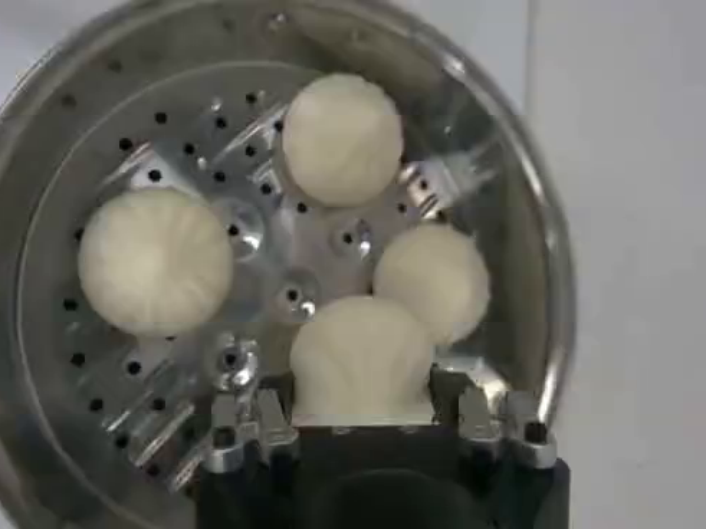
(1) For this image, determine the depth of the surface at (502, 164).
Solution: 28.5 centimetres
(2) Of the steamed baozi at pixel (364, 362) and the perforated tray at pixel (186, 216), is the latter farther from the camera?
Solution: yes
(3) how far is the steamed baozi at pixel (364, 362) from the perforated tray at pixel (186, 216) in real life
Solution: 11.3 centimetres
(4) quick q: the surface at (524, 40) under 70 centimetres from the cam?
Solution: yes
